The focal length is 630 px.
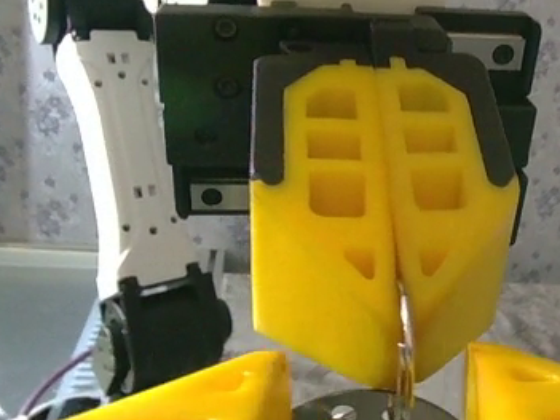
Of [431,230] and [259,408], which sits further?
[431,230]

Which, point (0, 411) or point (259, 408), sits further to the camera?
point (0, 411)

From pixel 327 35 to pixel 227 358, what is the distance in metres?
0.53

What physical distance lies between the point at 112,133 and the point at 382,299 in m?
0.40

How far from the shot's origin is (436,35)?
0.466 feet

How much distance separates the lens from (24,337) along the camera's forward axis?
64.4 centimetres

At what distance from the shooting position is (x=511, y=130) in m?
0.17

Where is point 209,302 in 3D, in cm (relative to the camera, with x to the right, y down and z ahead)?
(-4.9, 6.6, 47.4)

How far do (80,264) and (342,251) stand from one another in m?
0.71

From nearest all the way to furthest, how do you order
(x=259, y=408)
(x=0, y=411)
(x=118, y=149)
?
(x=259, y=408) → (x=118, y=149) → (x=0, y=411)

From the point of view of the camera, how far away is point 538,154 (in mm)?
786

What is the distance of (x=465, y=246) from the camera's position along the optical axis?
10.5 centimetres

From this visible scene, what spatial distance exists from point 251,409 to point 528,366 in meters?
0.04

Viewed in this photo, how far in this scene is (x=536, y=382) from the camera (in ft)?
0.26

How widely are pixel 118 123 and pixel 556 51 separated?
1.788 ft

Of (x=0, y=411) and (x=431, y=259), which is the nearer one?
(x=431, y=259)

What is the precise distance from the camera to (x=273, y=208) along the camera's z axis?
0.11 metres

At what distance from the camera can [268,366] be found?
0.09 m

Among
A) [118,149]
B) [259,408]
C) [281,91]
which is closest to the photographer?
[259,408]

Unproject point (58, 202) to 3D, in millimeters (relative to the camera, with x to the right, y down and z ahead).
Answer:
(-262, -12, 793)

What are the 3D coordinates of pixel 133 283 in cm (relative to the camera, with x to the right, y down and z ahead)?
(-9.9, 4.9, 45.3)

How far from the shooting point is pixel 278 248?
110 mm

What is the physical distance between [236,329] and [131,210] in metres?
0.25
